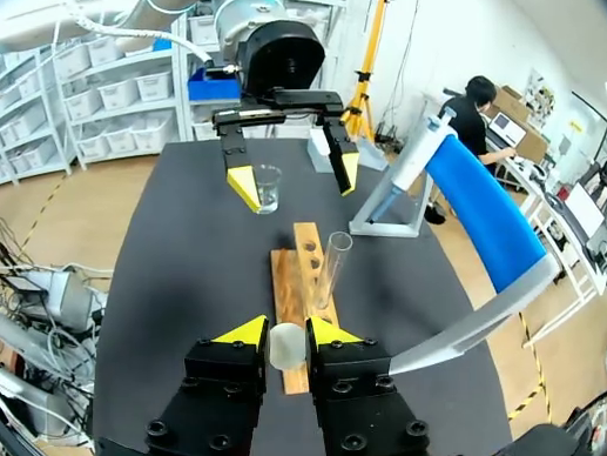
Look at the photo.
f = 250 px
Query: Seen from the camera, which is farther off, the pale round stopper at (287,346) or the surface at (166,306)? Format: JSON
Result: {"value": "surface at (166,306)"}
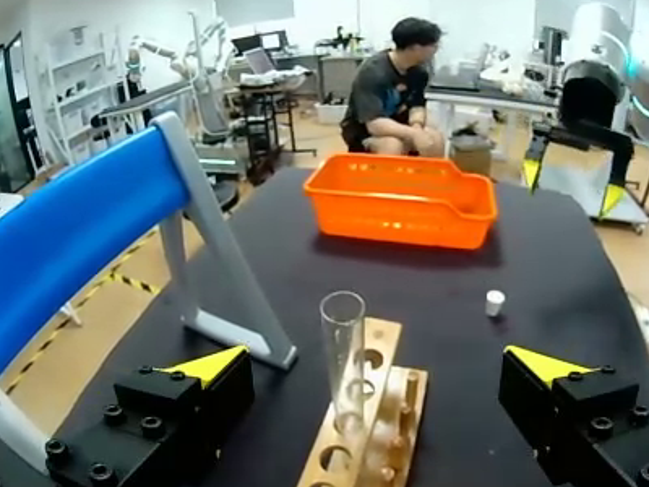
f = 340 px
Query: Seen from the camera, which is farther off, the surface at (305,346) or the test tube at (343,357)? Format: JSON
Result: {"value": "surface at (305,346)"}
